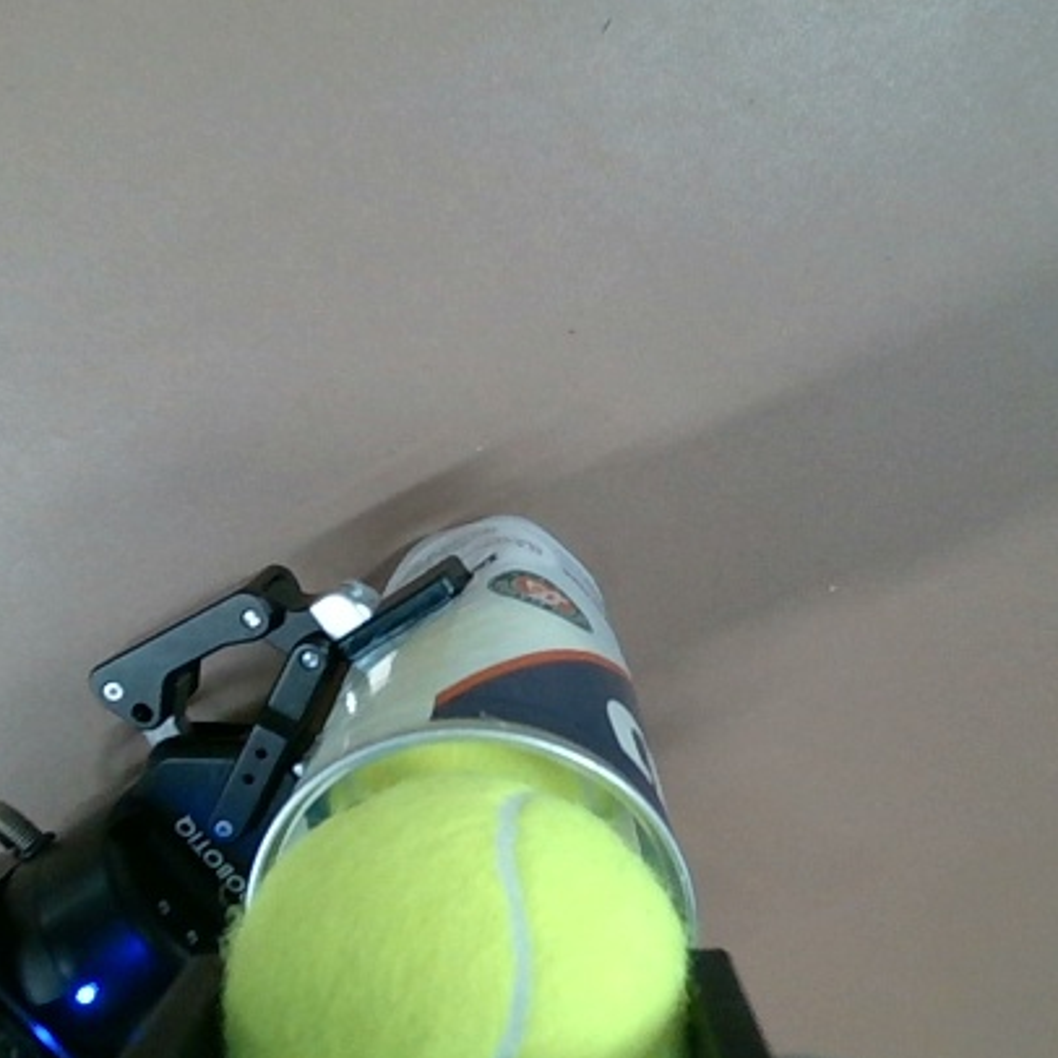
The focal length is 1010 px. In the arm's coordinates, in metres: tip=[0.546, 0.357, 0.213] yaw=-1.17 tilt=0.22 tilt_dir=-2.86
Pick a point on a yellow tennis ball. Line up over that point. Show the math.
Yellow tennis ball: pixel (459, 970)
Where the gripper would land: (506, 588)
Error right in the image: about 0.004 m
Error up in the image: about 0.027 m (as if seen from straight overhead; perspective puts the point's pixel below the landing spot)
Image right, in the arm's axes = (cos(yaw), sin(yaw)) = (cos(-1.17), sin(-1.17)) = (0.390, -0.921)
Image up, in the arm's axes = (-sin(yaw), cos(yaw)) = (0.921, 0.390)
Move = error right * image right + error up * image up = 0.004 * (0.390, -0.921) + 0.027 * (0.921, 0.390) = (0.026, 0.007) m
Target = tip + move = (0.546, 0.357) + (0.026, 0.007) = (0.572, 0.364) m
Distance to move = sqrt(0.026^2 + 0.007^2) = 0.027 m
Lined up to begin with (within 0.02 m)? 0.027 >= 0.02, so no
